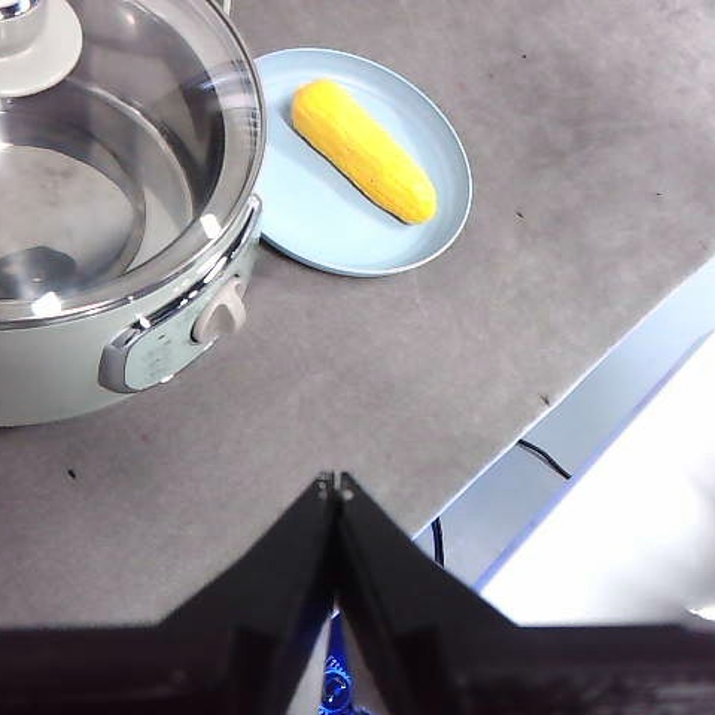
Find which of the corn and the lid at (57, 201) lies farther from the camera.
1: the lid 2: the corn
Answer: 2
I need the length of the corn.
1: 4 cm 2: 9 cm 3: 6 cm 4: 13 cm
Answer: 4
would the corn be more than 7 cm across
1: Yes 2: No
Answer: 2
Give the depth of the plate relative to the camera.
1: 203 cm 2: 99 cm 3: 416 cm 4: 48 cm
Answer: 4
